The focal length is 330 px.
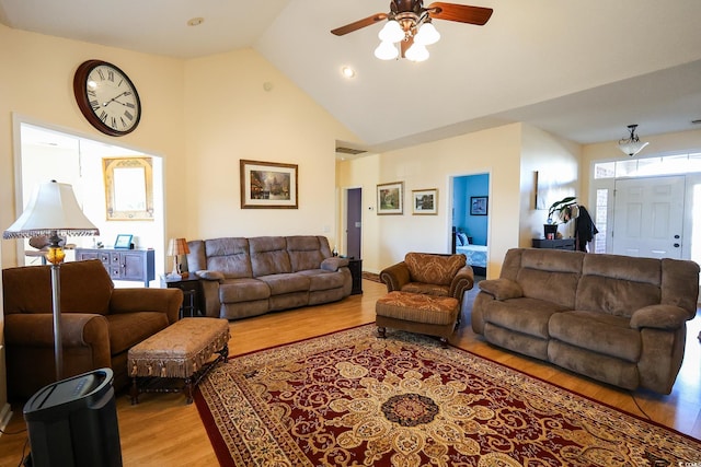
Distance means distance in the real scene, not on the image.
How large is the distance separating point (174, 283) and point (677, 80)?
227 inches

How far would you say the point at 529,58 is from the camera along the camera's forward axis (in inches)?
135

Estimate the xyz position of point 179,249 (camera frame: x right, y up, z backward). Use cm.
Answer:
(-210, -20, -406)

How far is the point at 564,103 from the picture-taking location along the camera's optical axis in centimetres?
399

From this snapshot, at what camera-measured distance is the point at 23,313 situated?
229 cm

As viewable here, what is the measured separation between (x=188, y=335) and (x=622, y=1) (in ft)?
14.0

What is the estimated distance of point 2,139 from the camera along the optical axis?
7.69ft

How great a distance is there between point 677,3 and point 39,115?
5.08 m

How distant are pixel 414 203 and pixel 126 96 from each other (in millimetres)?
4661

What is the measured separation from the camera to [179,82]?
4344 mm

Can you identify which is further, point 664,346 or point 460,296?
point 460,296

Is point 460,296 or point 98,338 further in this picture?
point 460,296

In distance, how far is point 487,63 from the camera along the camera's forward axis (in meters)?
3.68

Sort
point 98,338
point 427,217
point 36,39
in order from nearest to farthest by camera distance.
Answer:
point 98,338, point 36,39, point 427,217

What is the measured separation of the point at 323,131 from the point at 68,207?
433 centimetres

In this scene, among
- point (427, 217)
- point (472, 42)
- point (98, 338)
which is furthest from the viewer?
point (427, 217)

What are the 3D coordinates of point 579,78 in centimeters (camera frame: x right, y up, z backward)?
(240, 163, -347)

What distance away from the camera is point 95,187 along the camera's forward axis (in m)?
5.58

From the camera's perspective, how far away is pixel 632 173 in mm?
5855

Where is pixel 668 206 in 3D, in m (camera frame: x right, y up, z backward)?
(5.16, 0.44, -5.38)

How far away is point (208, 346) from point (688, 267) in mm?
3829

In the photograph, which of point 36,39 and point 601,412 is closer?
point 601,412

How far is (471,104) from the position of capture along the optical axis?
436 cm
